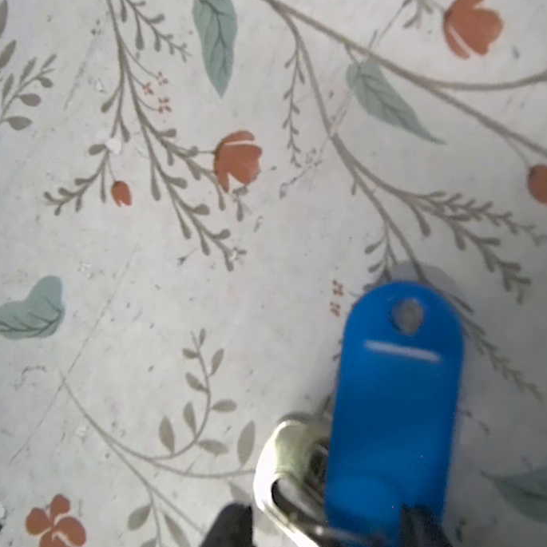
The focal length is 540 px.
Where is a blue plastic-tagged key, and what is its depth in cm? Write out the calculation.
Position in the image: (404, 344)
Edges: (334, 414), (455, 430)
Span in the image = √((455 - 334)² + (430 - 414)²) = 122 px
Physical span ≈ 2.2 cm
Distance = focal length × physical span / span in the image = 540 × 2.2 / 122 = 9.7 cm
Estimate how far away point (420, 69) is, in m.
0.103
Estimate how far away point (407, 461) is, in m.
0.096
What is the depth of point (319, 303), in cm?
10.8
